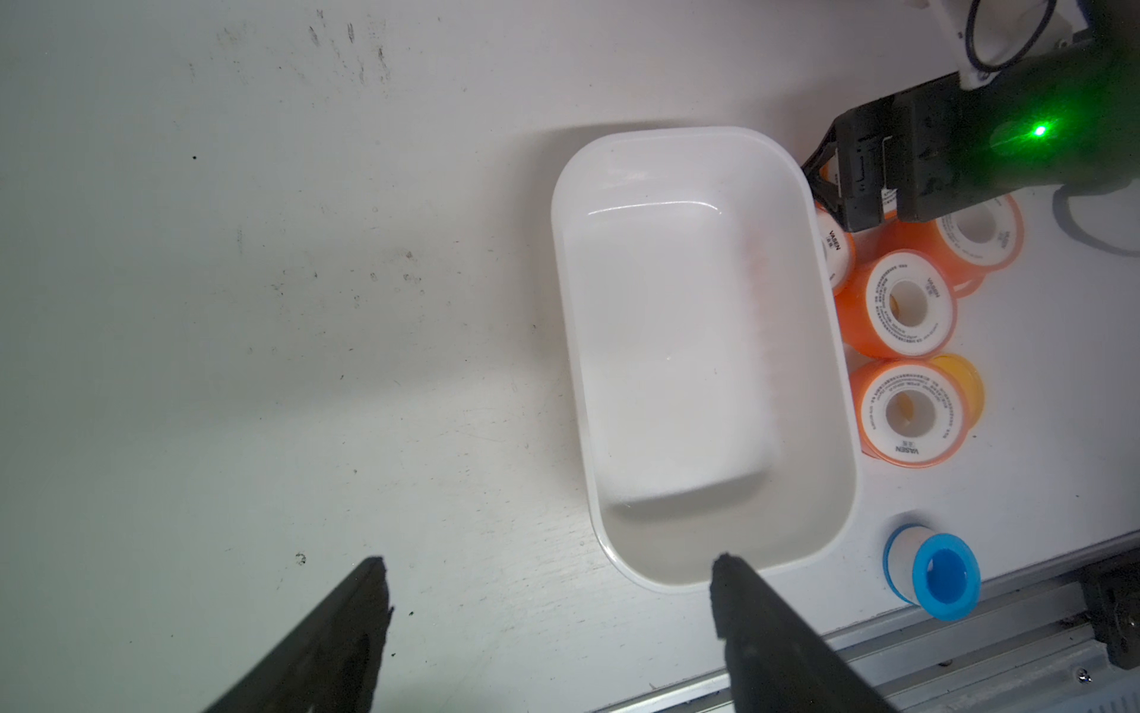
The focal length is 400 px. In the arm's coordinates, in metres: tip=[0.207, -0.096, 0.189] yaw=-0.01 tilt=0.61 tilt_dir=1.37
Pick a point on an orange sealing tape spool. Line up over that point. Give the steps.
Orange sealing tape spool: at (896, 308)
Going straight down, the gripper lands at: (530, 466)
Gap right in the image ≈ 0.266 m
Gap up in the image ≈ 0.106 m
Image right, in the arm's axes = (cos(yaw), sin(yaw)) = (cos(-0.01), sin(-0.01)) = (1.000, -0.010)
Image up, in the arm's axes = (-sin(yaw), cos(yaw)) = (0.010, 1.000)
Move = gap right × image right + gap up × image up = 0.266 × (1.000, -0.010) + 0.106 × (0.010, 1.000) = (0.267, 0.103) m
New position = tip + move = (0.207, -0.096) + (0.267, 0.103) = (0.474, 0.007) m
Distance to move = √(0.267² + 0.103²) = 0.286 m
Lined up to begin with (within 0.02 m)? 0.286 ≥ 0.02, so no
